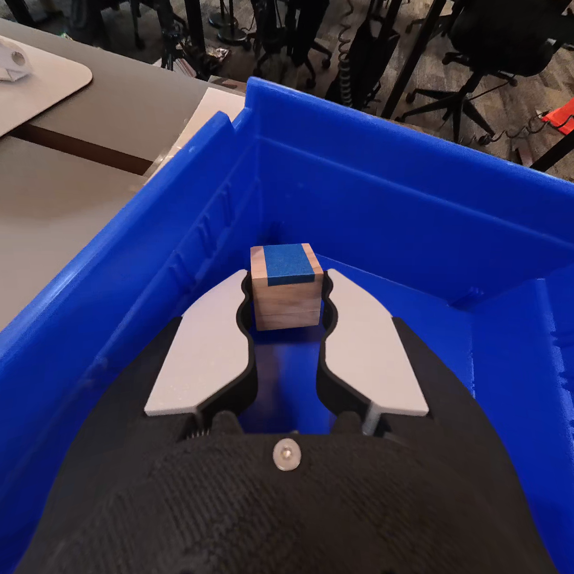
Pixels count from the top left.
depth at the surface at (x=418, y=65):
215.8 centimetres
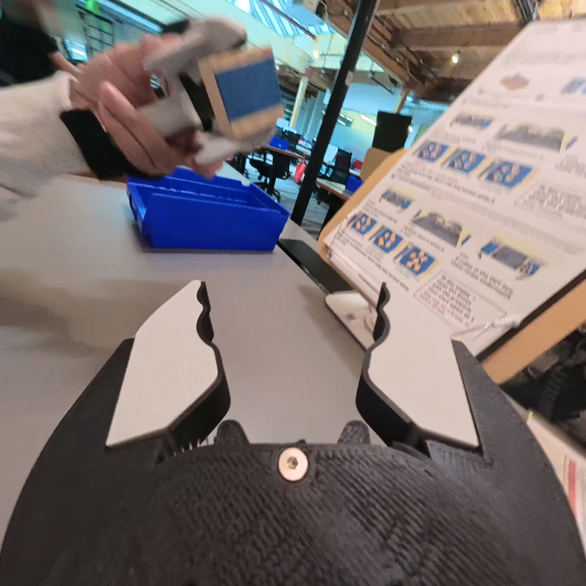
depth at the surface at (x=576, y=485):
31.9 centimetres
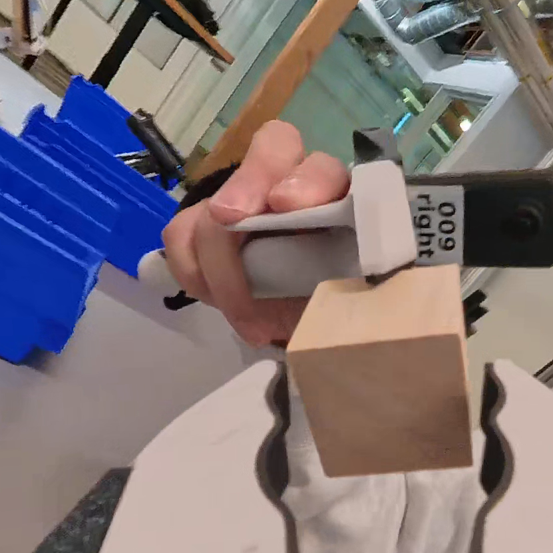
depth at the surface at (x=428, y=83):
536.8 centimetres
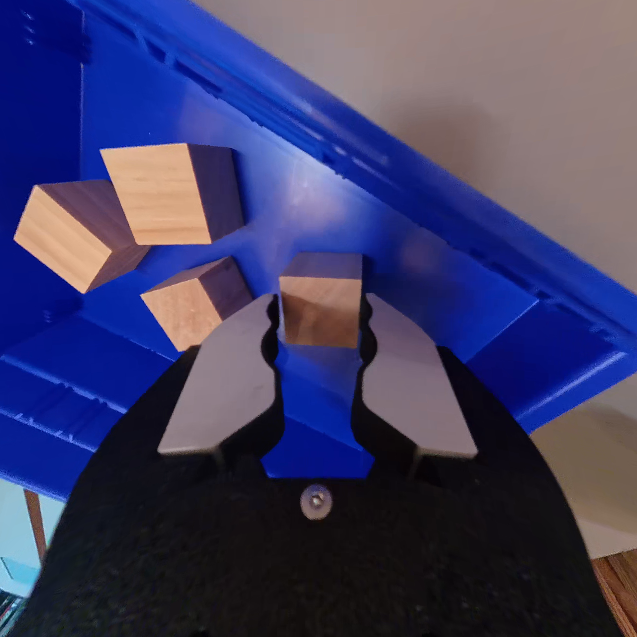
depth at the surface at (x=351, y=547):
4.3 centimetres
